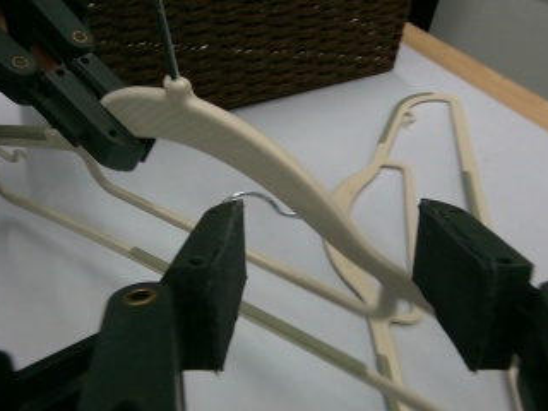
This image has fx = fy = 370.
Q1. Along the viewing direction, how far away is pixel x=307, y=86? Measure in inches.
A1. 16.0 in.

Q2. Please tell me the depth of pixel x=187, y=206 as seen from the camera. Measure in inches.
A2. 11.8 in.

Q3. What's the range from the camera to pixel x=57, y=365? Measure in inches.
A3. 2.6 in.

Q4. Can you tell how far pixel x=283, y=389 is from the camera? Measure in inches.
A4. 8.0 in.

